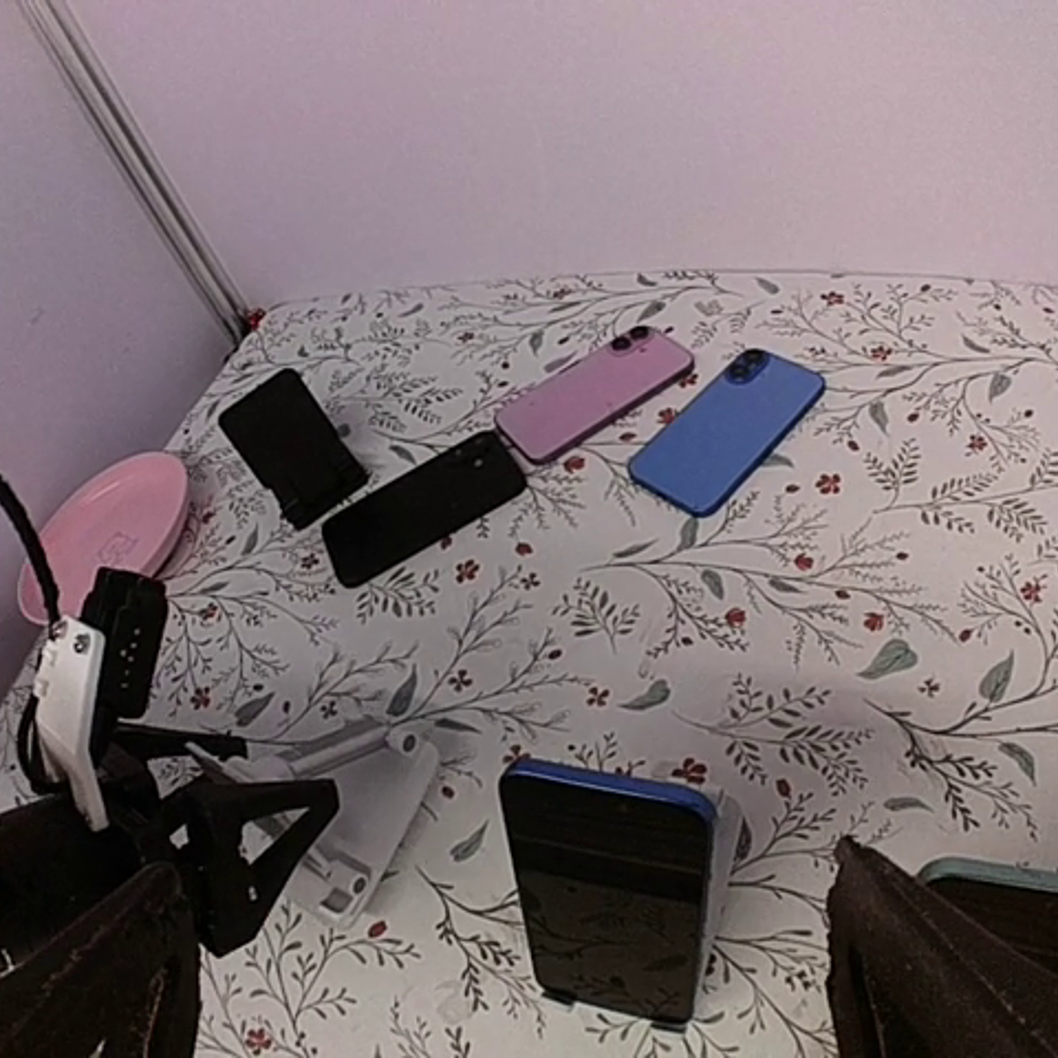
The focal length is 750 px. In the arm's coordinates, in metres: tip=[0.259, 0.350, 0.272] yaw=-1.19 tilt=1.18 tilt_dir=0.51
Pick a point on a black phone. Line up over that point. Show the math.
Black phone: at (470, 479)
Going straight down, the gripper lands at: (685, 1002)
Error right in the image ≈ -0.105 m
Error up in the image ≈ 0.350 m
Image right, in the arm's axes = (cos(yaw), sin(yaw)) = (cos(-1.19), sin(-1.19)) = (0.372, -0.928)
Image up, in the arm's axes = (-sin(yaw), cos(yaw)) = (0.928, 0.372)
Move = error right · image right + error up · image up = -0.105 · (0.372, -0.928) + 0.350 · (0.928, 0.372) = (0.286, 0.228) m
Target = tip + move = (0.259, 0.350) + (0.286, 0.228) = (0.545, 0.578) m
Distance to move = √(0.286² + 0.228²) = 0.366 m
Lined up before moving (within 0.02 m)? 0.366 ≥ 0.02, so no
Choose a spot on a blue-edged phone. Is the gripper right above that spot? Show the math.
Blue-edged phone: at (730, 428)
Going straight down, the gripper lands at: (685, 1002)
Error right in the image ≈ 0.077 m
Error up in the image ≈ 0.340 m
Image right, in the arm's axes = (cos(yaw), sin(yaw)) = (cos(-1.19), sin(-1.19)) = (0.372, -0.928)
Image up, in the arm's axes = (-sin(yaw), cos(yaw)) = (0.928, 0.372)
Move = error right · image right + error up · image up = 0.077 · (0.372, -0.928) + 0.340 · (0.928, 0.372) = (0.344, 0.055) m
Target = tip + move = (0.259, 0.350) + (0.344, 0.055) = (0.603, 0.405) m
Distance to move = √(0.344² + 0.055²) = 0.348 m
Lined up (within 0.02 m)? 0.348 ≥ 0.02, so no
